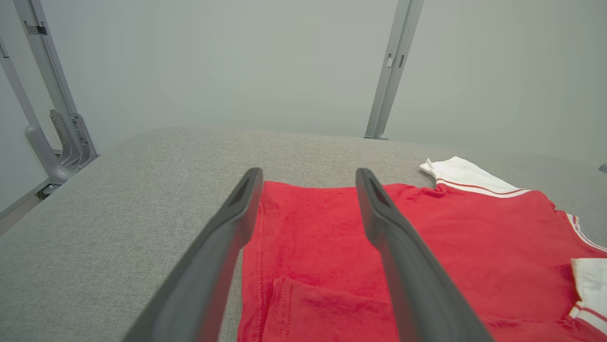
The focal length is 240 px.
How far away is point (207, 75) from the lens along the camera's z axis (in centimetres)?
68.4

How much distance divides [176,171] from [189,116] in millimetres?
497

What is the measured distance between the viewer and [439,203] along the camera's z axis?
0.312m

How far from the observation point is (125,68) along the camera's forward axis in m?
0.666

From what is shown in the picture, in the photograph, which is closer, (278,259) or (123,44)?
(278,259)

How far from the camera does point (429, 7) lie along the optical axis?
1.973 ft

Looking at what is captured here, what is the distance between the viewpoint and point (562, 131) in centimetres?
80.1

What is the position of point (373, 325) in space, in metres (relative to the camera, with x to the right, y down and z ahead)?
(0.055, 0.123, 0.189)

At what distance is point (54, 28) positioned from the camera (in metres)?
0.593

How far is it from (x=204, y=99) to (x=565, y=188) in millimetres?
877

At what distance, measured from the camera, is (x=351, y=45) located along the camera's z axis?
0.646 meters

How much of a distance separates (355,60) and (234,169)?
1.707 ft

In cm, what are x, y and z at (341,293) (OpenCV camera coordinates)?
(3.2, 10.2, 20.0)

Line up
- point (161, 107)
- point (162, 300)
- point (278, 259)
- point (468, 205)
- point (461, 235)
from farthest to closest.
point (161, 107) > point (468, 205) > point (461, 235) > point (278, 259) > point (162, 300)

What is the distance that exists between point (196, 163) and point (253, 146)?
97mm

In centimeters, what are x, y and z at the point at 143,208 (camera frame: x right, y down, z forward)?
(-18.6, 4.3, 27.0)

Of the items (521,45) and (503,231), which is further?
(521,45)

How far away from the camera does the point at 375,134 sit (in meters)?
0.813

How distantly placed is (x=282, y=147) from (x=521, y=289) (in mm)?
352

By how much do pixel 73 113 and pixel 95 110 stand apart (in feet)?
0.264

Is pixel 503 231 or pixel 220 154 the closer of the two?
pixel 503 231

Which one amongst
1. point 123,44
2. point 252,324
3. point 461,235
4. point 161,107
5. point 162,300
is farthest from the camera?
point 161,107

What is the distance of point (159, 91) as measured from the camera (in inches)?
27.75
